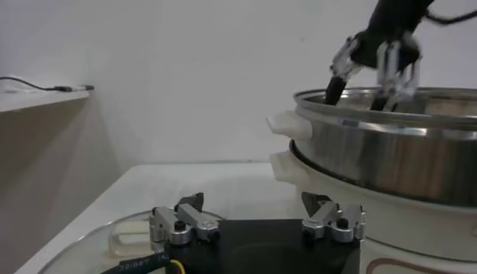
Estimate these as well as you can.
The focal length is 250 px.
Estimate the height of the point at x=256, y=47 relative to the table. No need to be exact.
12 inches
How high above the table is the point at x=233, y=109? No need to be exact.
6 inches
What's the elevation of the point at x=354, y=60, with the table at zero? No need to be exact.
10 inches
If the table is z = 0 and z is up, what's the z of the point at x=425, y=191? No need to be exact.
6 inches
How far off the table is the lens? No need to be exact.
10 inches
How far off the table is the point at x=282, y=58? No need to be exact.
11 inches
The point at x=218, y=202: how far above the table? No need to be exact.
0 inches
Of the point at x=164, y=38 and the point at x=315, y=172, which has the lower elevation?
the point at x=315, y=172
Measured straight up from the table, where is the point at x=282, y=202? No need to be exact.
0 inches
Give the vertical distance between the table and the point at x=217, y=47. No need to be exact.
12 inches
